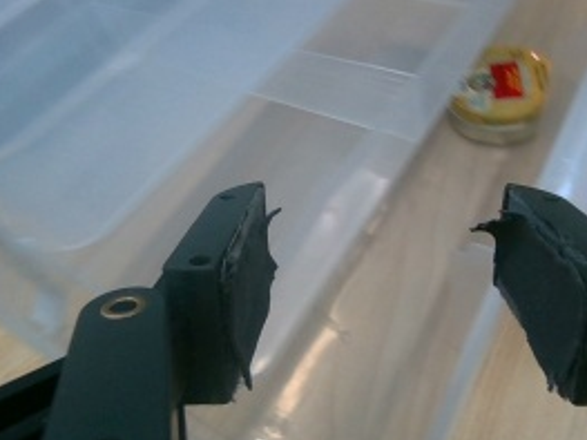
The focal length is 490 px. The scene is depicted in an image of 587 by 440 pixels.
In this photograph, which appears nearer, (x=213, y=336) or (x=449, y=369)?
(x=213, y=336)

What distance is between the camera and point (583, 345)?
7.4cm

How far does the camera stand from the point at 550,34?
354mm

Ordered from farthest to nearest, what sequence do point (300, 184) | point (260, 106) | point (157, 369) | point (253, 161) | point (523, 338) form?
point (260, 106) → point (253, 161) → point (300, 184) → point (523, 338) → point (157, 369)

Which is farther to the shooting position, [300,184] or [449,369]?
[300,184]

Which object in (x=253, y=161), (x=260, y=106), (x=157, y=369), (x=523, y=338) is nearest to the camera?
(x=157, y=369)

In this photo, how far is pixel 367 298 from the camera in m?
0.265

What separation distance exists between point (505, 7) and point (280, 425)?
14.37 inches

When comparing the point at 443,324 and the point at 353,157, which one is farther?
the point at 353,157

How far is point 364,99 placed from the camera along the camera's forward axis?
0.361 metres

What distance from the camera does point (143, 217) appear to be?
0.347 meters

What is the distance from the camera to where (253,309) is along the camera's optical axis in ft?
0.309

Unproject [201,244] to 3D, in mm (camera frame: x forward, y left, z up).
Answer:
(86, 16, -4)

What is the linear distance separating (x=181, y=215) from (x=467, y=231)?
0.616 ft

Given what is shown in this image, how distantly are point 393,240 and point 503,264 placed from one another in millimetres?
180

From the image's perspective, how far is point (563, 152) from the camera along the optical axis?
0.555 feet

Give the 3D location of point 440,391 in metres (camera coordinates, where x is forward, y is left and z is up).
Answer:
(0.225, -0.071, -0.083)

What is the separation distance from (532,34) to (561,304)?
1.152 feet

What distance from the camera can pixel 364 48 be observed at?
402 millimetres

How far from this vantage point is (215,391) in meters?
0.084

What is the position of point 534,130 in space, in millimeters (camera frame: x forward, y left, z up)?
(298, -156, 58)

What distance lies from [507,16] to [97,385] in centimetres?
42.0

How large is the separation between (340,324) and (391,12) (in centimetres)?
29.8
